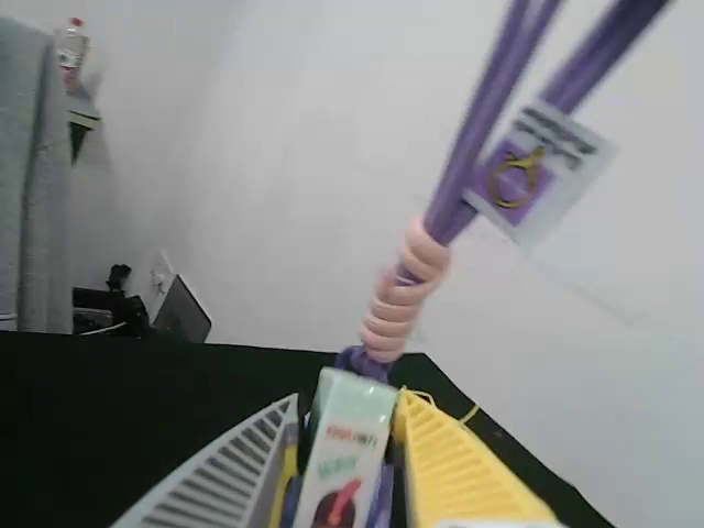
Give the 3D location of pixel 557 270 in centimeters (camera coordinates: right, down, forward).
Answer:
(30.8, 1.6, 71.2)

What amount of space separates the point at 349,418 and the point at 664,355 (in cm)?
62.8

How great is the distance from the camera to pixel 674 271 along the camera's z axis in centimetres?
61.8

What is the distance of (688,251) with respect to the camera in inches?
23.98

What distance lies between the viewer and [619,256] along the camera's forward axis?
0.660 m

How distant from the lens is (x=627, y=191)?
656mm

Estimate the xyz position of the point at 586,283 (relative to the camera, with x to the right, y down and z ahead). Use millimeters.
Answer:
(337, 33, 686)

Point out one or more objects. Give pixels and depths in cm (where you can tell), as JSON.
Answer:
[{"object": "small pale-green block", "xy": [349, 435], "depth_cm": 14.2}, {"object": "pink coil", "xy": [404, 288]}, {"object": "white tag", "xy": [539, 165]}]

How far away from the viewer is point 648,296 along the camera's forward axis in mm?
638

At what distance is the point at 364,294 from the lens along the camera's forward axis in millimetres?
978

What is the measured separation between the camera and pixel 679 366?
2.000 feet

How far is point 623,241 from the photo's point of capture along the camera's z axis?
65.8 cm
